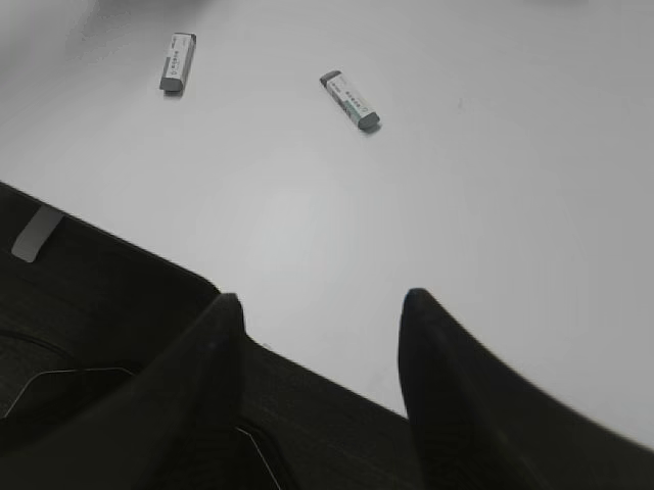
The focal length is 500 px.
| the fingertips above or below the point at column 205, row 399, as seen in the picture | above |
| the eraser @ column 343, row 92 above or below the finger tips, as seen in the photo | above |
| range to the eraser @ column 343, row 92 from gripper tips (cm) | 30 |
